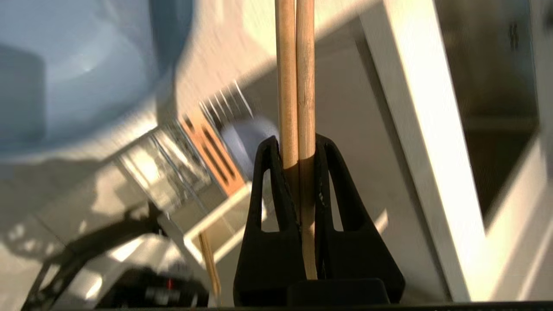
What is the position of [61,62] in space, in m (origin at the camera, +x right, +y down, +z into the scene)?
(-0.141, -0.063, 0.181)

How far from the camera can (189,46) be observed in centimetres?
19.9

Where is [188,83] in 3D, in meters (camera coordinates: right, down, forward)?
(-0.070, -0.060, 0.223)

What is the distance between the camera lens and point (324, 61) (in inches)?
18.55

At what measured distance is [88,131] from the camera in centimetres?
18.4

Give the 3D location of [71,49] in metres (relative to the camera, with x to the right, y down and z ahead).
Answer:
(-0.134, -0.072, 0.182)

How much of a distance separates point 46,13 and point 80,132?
76 millimetres

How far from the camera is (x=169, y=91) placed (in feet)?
0.712

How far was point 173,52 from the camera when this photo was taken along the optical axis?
0.202 m

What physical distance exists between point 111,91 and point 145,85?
0.023 meters

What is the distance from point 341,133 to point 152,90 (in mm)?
408

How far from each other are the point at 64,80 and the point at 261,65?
14.7 cm

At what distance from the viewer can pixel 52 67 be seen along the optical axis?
0.179m

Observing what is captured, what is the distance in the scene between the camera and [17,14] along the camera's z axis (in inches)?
6.62

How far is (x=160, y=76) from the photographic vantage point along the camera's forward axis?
0.207 metres

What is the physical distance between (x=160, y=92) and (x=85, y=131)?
0.191 ft

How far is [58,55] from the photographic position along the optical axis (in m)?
0.180
